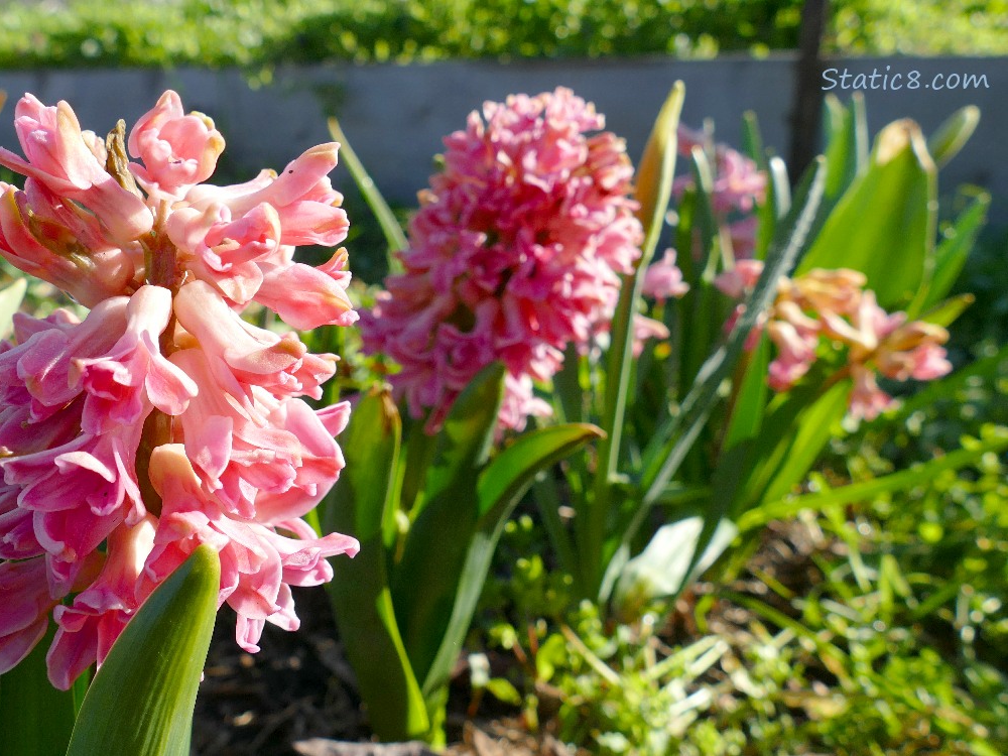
**How far away from the viewer does the green leaf seen at (623, 329) sit (m)?**
~0.418 metres

**Tell me the distance from the viewpoint to the sunlit leaf seen at (372, 573). Use m.**
~0.362 metres

**Estimate the true distance between the sunlit leaf seen at (372, 573) and the green leaf seen at (623, 329). Use m.**
~0.128 metres

